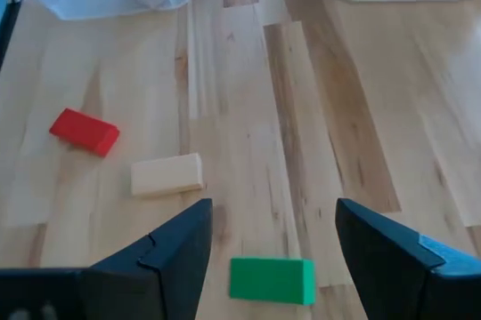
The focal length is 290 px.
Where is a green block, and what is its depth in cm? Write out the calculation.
Position in the image: (271, 280)
Edge pixels: (230, 277), (314, 283)
Apparent size = sqrt((314 - 230)^2 + (283 - 277)^2) = 84 px
True size ≈ 6.5 cm
Depth = focal length * true size / apparent size = 290 * 6.5 / 84 = 22.4 cm
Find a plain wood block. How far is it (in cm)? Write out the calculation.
Position in the image: (167, 174)
Edge pixels: (131, 181), (201, 170)
Apparent size = sqrt((201 - 131)^2 + (181 - 170)^2) = 71 px
True size ≈ 6.3 cm
Depth = focal length * true size / apparent size = 290 * 6.3 / 71 = 25.7 cm
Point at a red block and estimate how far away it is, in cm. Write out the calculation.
Position in the image: (85, 132)
Edge pixels: (55, 120), (114, 144)
Apparent size = sqrt((114 - 55)^2 + (144 - 120)^2) = 64 px
True size ≈ 6.6 cm
Depth = focal length * true size / apparent size = 290 * 6.6 / 64 = 29.9 cm
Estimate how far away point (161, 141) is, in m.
0.285
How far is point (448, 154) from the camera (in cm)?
25.4
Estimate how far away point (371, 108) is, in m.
0.279
